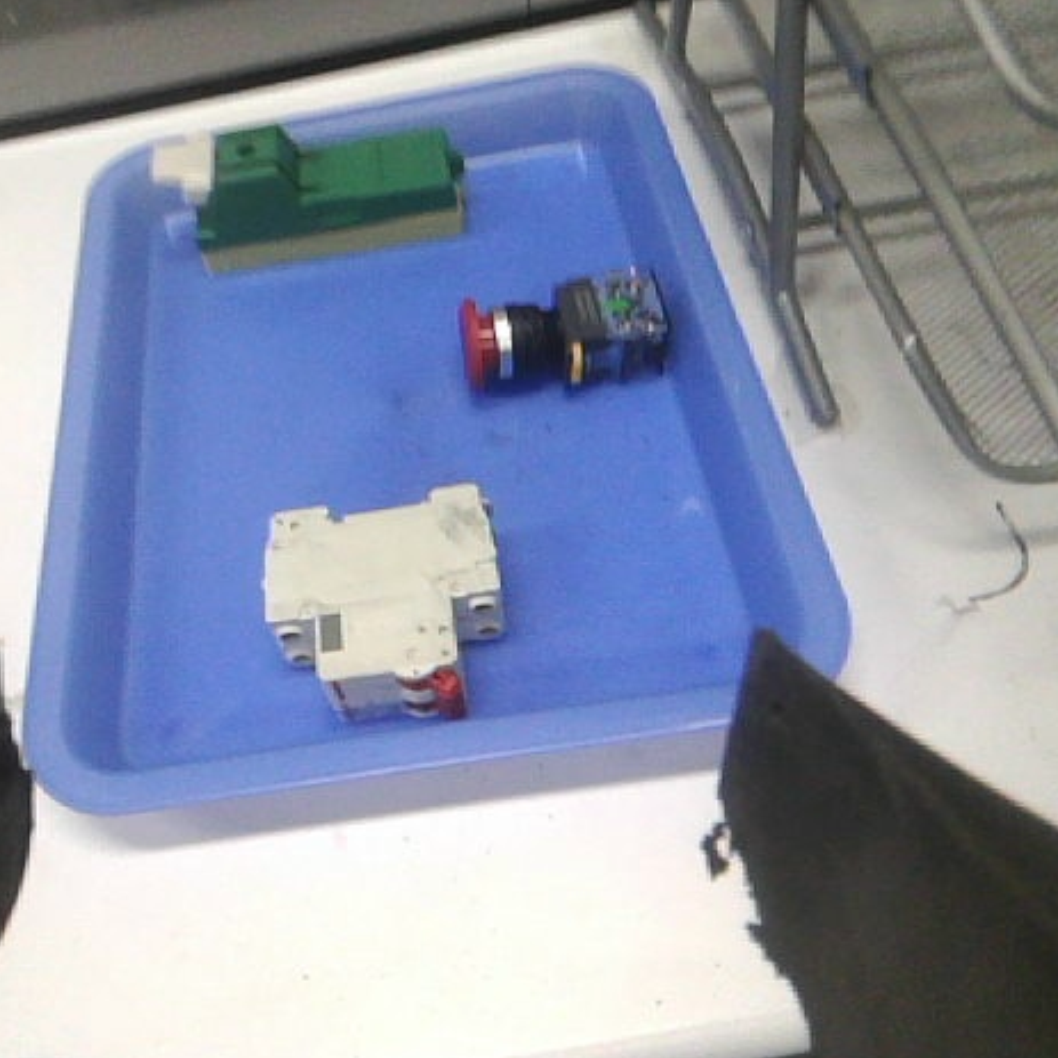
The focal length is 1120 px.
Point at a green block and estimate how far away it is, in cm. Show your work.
Position in the image: (284, 199)
Opposite edges: (207, 204), (463, 165)
Size in the image = sqrt((463 - 207)^2 + (204 - 165)^2) = 259 px
Real size: about 11.3 cm
Depth = focal length * real size / size in the image = 1120 * 11.3 / 259 = 48.9 cm
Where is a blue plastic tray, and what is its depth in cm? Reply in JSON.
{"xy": [234, 398], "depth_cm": 46.5}
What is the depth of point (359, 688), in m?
0.350
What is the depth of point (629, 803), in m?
0.344
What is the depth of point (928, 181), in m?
0.312
